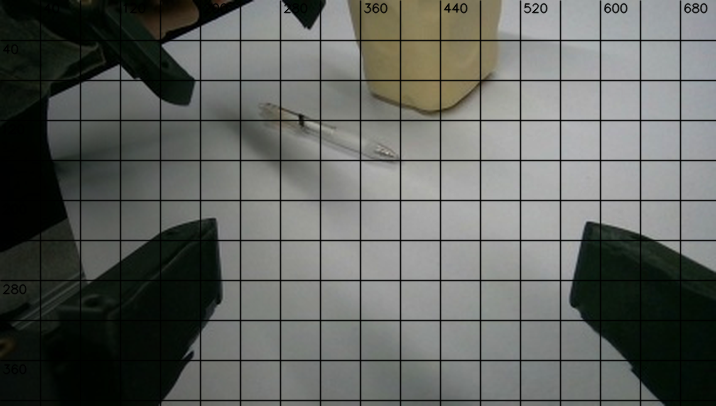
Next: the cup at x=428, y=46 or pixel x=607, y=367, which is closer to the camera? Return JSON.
{"result": "pixel x=607, y=367"}
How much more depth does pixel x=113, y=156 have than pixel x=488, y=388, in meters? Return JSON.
{"result_m": 0.190}
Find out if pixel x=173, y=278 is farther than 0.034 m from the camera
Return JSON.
{"result": true}
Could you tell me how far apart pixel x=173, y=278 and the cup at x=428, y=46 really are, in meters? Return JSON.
{"result_m": 0.206}
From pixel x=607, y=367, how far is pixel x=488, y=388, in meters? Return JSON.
{"result_m": 0.045}
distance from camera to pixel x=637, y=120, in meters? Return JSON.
{"result_m": 0.216}
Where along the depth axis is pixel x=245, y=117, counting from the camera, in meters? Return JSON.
{"result_m": 0.324}
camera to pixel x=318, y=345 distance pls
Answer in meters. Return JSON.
{"result_m": 0.172}
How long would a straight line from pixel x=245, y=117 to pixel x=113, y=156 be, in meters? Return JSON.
{"result_m": 0.129}
